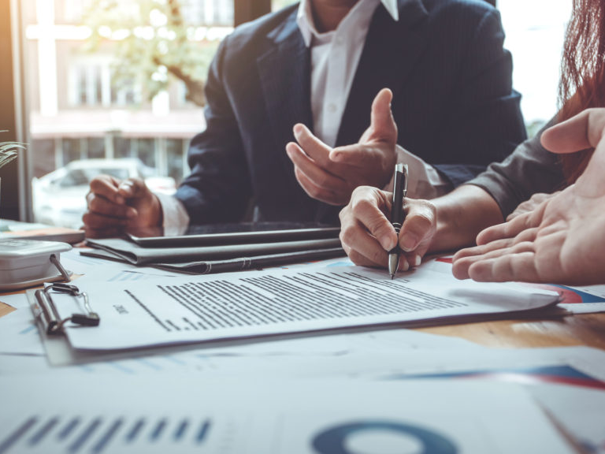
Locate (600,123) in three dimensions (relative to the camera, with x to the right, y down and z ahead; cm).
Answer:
(31, -11, 57)

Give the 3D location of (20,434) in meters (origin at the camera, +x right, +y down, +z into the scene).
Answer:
(-0.16, 0.12, 0.28)

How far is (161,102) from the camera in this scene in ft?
9.68

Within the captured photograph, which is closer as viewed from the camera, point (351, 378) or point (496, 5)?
point (351, 378)

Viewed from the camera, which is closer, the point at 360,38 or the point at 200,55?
the point at 360,38

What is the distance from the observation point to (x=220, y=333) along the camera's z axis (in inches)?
18.0

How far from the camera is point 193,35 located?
2.64m

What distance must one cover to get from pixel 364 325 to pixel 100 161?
2.66 metres

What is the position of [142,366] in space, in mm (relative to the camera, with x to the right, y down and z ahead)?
(-124, 108, 395)

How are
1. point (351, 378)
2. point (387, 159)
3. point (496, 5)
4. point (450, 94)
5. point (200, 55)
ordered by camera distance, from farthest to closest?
1. point (200, 55)
2. point (496, 5)
3. point (450, 94)
4. point (387, 159)
5. point (351, 378)

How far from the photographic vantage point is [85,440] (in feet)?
0.91

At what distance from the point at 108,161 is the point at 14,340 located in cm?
254

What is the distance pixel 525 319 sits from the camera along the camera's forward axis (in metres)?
0.55

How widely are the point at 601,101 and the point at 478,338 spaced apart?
639 mm

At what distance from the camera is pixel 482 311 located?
55 cm

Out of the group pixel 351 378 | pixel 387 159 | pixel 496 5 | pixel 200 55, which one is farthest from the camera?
pixel 200 55

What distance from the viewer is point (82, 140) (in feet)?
9.35

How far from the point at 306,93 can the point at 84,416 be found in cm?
136

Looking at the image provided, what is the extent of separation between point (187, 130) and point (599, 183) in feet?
9.12

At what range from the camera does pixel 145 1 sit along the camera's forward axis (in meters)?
2.60

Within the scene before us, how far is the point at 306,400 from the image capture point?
1.06ft

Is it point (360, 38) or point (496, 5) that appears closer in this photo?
point (360, 38)

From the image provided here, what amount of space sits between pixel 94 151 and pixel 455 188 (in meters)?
2.35
